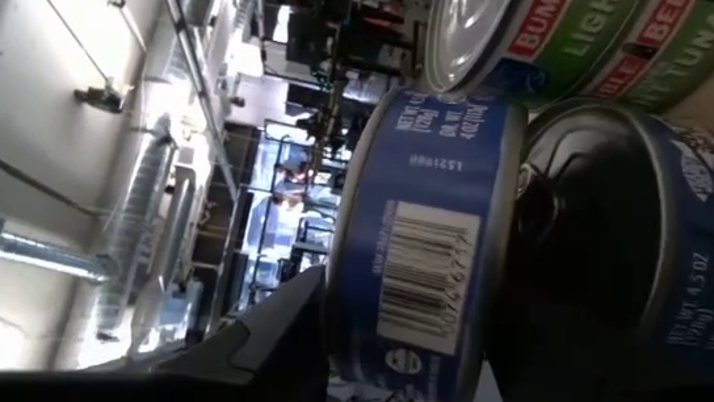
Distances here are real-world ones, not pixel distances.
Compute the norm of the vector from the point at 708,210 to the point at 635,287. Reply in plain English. Best guess: 0.02 m.
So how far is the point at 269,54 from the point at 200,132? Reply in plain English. About 1.12 m apart.
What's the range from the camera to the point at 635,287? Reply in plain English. I'd estimate 0.09 m.
